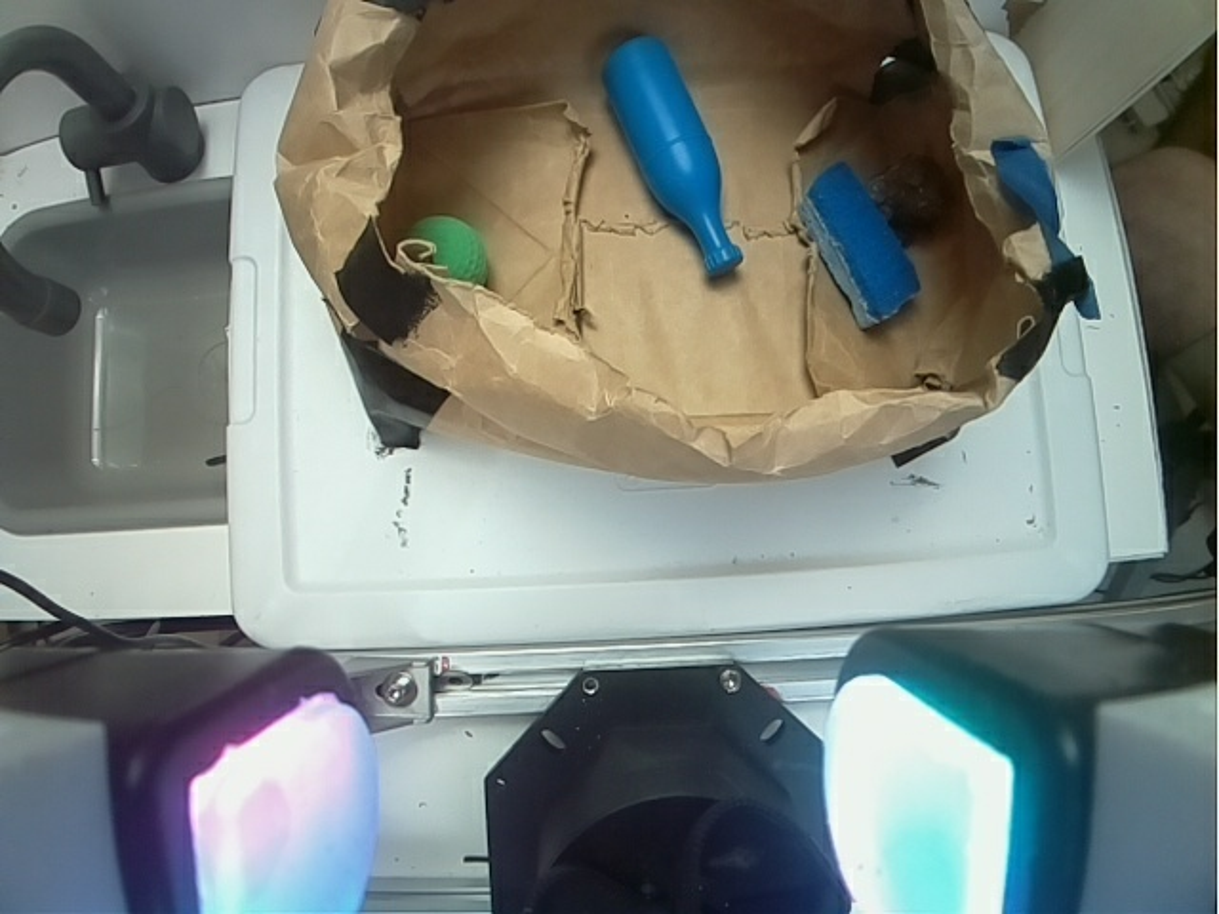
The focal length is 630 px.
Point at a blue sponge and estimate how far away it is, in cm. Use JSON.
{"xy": [858, 240], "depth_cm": 26.5}
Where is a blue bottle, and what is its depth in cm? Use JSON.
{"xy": [669, 149], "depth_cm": 26.9}
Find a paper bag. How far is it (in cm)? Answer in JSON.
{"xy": [574, 393], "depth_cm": 16.7}
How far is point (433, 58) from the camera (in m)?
0.268
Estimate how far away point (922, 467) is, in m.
0.280
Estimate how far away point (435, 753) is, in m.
0.283
